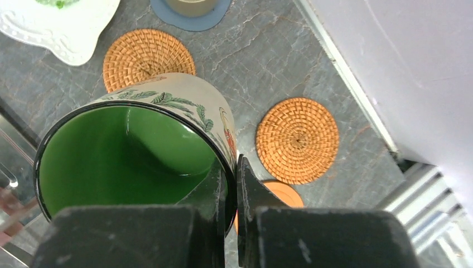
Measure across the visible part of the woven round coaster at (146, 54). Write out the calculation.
Real size ≈ 9.0 cm
Edges: (103, 65), (185, 48)
Size in the image = sqrt((185 - 103)^2 + (65 - 48)^2) = 84 px
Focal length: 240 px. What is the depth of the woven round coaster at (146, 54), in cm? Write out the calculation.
Distance = focal length * real size / size in the image = 240 * 9.0 / 84 = 25.7 cm
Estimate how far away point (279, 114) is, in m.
0.292
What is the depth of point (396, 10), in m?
0.243
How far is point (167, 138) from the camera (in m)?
0.175
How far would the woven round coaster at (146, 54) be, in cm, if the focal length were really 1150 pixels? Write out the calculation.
Distance = focal length * real size / size in the image = 1150 * 9.0 / 84 = 123.2 cm
